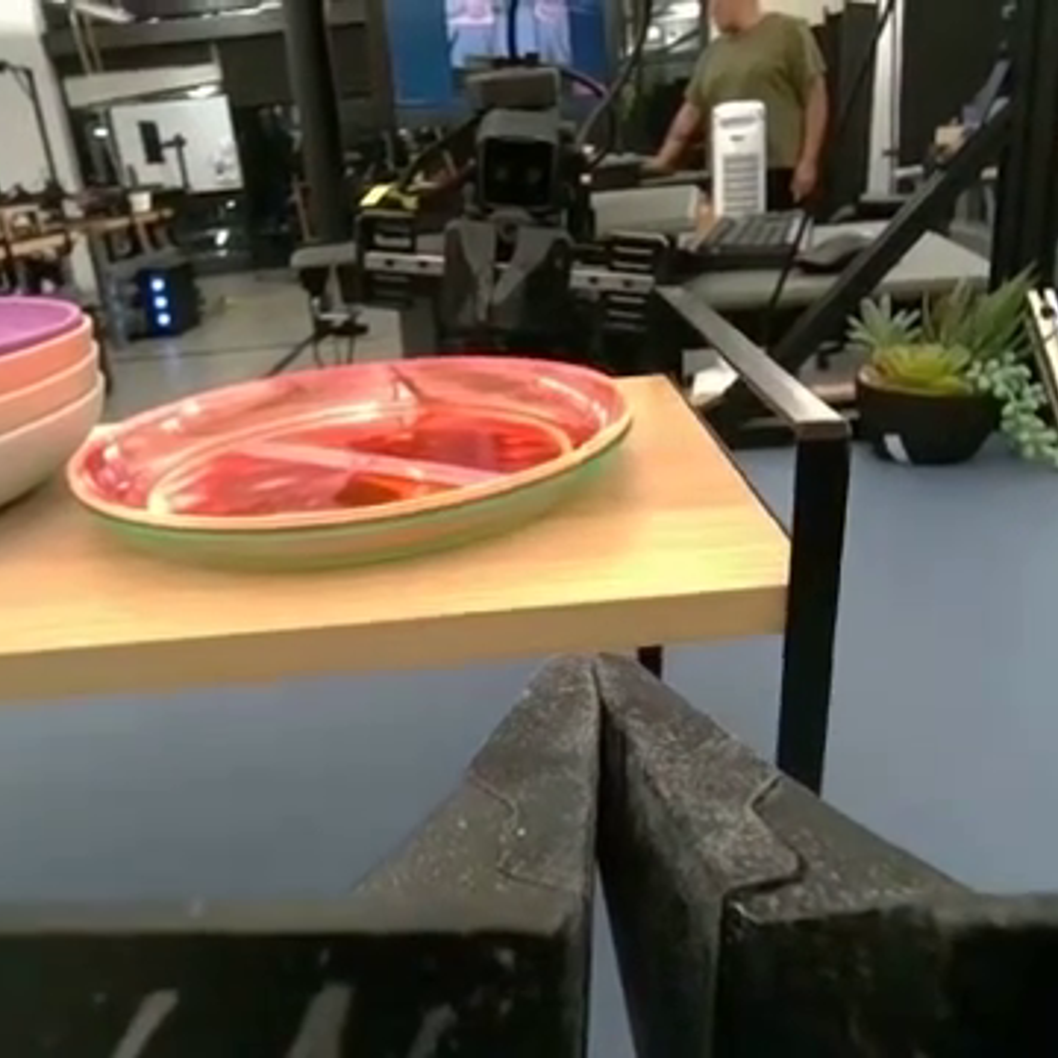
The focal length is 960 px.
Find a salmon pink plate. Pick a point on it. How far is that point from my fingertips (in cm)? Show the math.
Where the fingertips would meet: at (607, 706), depth ≈ 11.0 cm
Salmon pink plate: at (377, 459), depth ≈ 28.3 cm
Ahead = object depth - fingertip depth = 28.3 - 11.0 = 17.3 cm
Right of the fingertips ≈ -5.2 cm
Down from the fingertips ≈ -4.3 cm
Total distance = sqrt(ahead^2 + right^2 + down^2) = sqrt(17.3^2 + (-5.2)^2 + (-4.3)^2) = 18.6 cm
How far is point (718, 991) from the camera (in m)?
0.064
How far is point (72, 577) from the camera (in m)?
0.227
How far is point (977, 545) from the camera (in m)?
0.534
